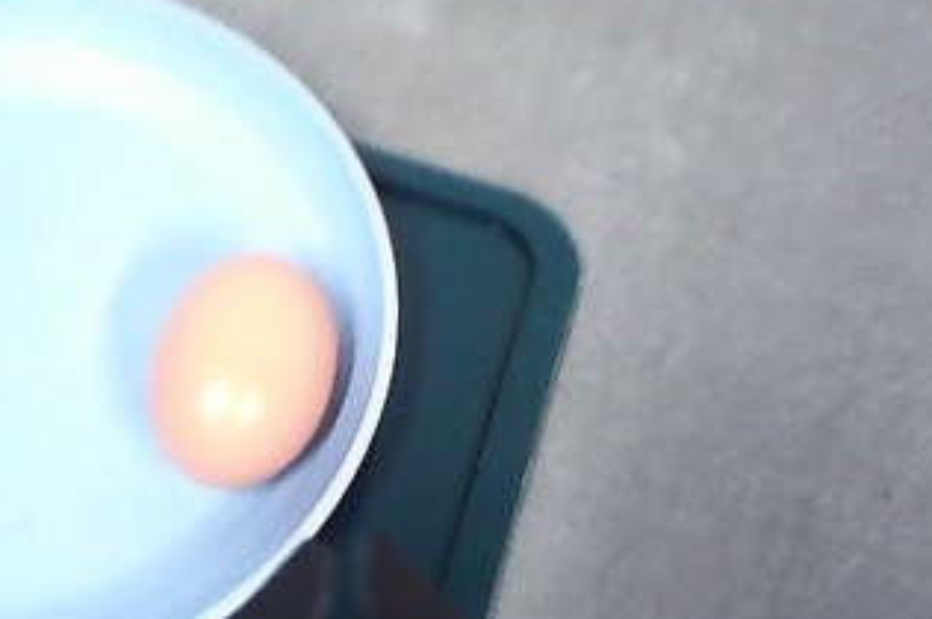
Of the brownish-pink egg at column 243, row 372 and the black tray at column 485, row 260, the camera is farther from the black tray.
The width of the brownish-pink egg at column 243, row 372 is 4.2 cm.
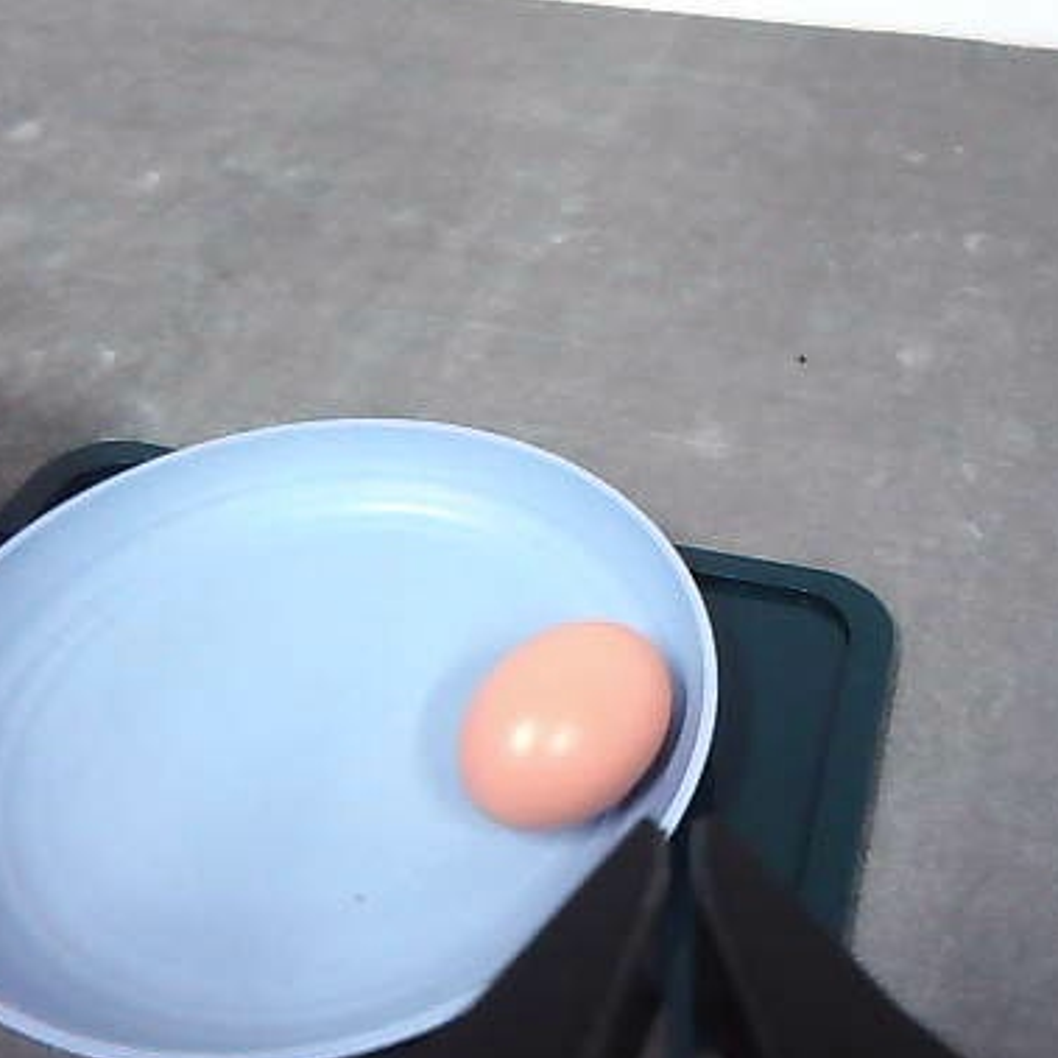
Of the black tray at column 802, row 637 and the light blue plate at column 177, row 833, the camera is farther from the black tray.
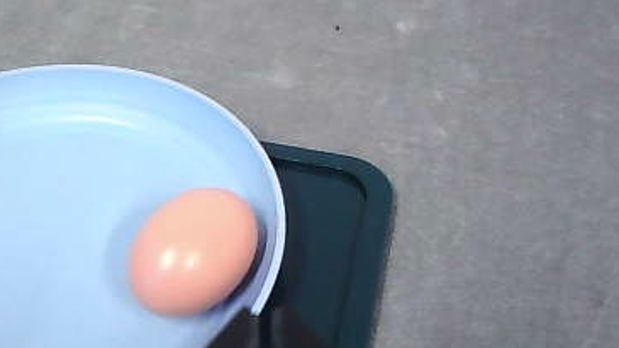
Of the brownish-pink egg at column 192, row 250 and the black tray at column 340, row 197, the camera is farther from the black tray.
